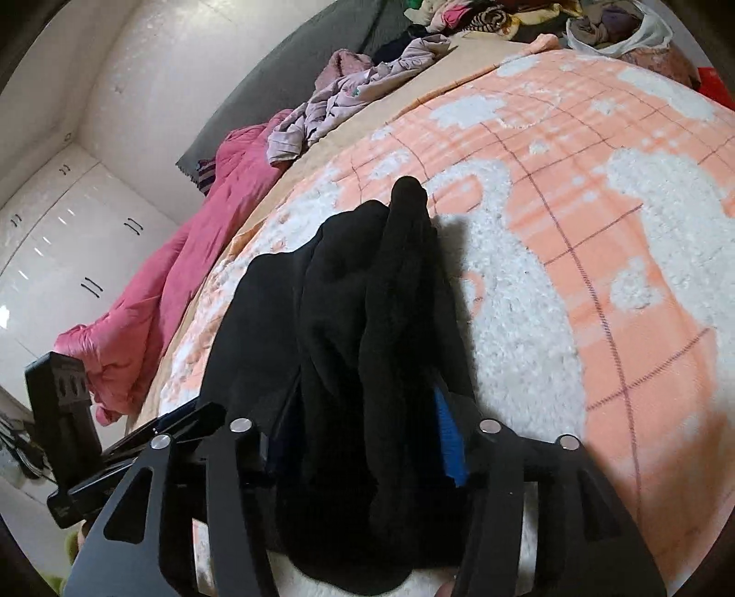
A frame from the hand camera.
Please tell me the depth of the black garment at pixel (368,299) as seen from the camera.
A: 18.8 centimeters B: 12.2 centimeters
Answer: B: 12.2 centimeters
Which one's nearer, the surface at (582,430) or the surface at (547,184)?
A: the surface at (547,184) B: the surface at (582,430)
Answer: B: the surface at (582,430)
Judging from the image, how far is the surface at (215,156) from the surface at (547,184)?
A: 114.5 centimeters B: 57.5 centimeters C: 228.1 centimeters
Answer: C: 228.1 centimeters
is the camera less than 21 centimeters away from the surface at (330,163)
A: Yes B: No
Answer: B: No
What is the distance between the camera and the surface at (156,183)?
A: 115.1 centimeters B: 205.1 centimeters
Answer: B: 205.1 centimeters
